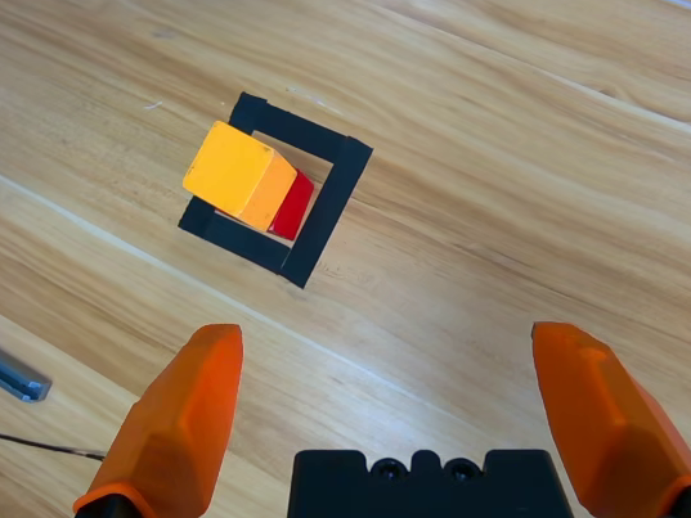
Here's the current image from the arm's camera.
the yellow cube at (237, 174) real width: 49 millimetres
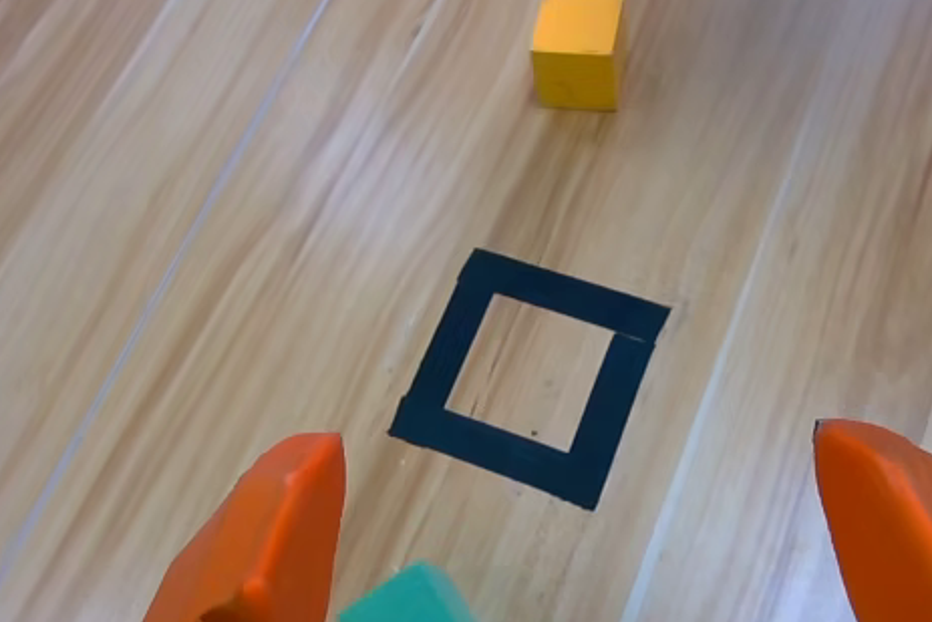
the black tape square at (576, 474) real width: 101 millimetres
